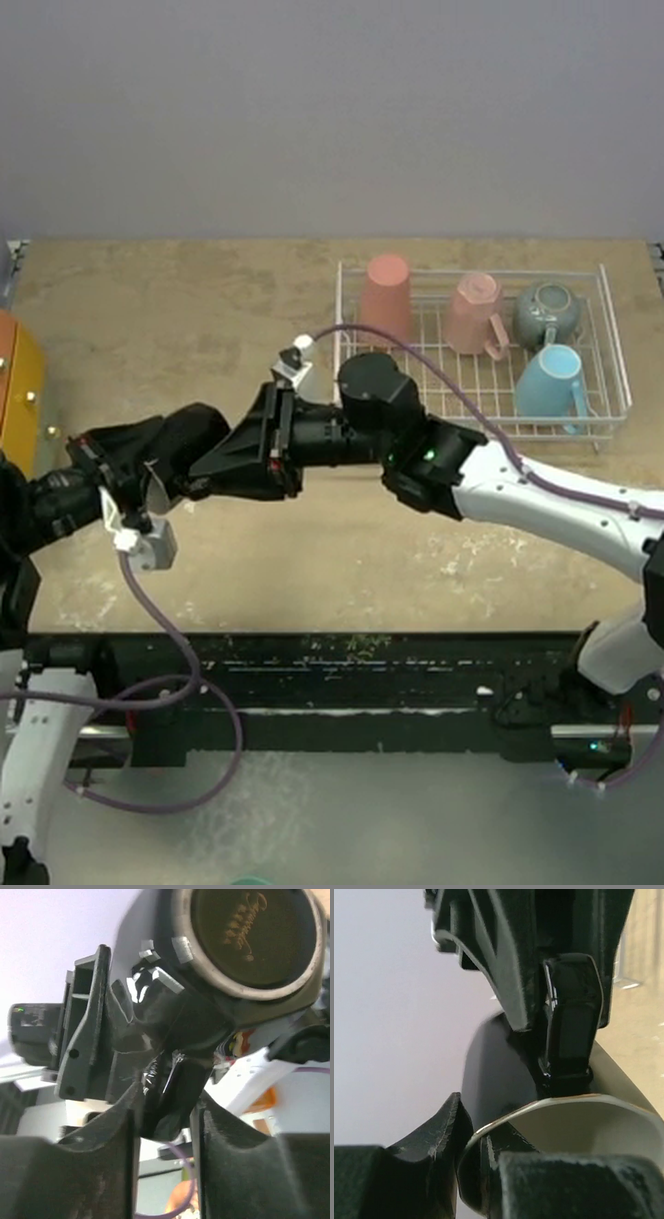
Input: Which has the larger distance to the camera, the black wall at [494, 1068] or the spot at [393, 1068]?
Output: spot at [393, 1068]
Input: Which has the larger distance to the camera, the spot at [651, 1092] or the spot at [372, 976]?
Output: spot at [372, 976]
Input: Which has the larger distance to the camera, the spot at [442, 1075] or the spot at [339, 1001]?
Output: spot at [442, 1075]
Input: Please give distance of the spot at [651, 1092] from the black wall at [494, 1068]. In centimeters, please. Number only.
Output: 33.8
